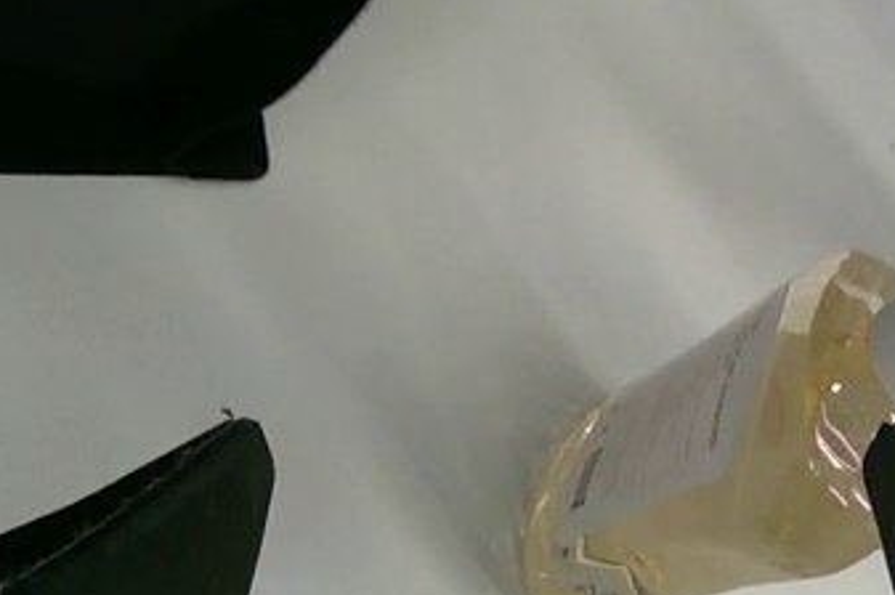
Figure out the distance from the fingertips to the bottle.
approximately 4.6 inches

